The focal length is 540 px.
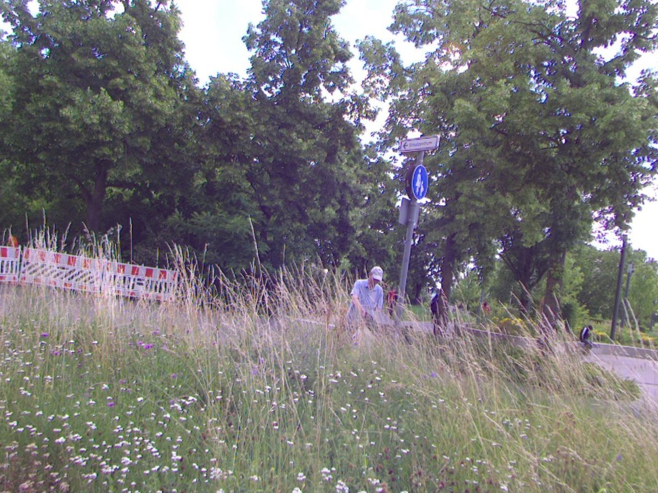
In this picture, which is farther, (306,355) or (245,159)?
(245,159)

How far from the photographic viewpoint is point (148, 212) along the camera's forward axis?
20.7m

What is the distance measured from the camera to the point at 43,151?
60.9 ft

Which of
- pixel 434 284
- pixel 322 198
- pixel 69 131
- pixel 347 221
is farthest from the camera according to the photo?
pixel 434 284

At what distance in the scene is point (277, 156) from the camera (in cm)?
1870

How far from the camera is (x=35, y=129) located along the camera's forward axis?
16.2 m

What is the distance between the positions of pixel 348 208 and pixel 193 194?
17.6 feet

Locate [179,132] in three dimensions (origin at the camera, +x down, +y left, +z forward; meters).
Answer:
(-3.54, 4.88, 17.81)

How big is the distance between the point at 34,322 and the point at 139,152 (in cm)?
1348

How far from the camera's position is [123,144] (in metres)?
15.7

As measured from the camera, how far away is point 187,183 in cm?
1768

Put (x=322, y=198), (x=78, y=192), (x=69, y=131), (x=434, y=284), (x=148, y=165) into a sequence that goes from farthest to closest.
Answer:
(x=434, y=284)
(x=78, y=192)
(x=322, y=198)
(x=148, y=165)
(x=69, y=131)

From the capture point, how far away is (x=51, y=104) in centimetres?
1590

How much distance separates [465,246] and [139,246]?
10584mm

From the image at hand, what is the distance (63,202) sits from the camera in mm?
20676

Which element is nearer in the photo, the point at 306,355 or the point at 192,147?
the point at 306,355

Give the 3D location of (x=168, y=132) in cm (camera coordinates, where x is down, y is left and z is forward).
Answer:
(-353, 520, 1771)

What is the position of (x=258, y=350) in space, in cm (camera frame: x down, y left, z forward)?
(108, 76, 578)

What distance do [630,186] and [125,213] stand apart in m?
16.5

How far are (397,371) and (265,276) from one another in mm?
11912

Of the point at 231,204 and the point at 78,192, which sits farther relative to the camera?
the point at 78,192

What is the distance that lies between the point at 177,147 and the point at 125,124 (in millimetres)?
3081

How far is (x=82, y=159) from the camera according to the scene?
16265mm
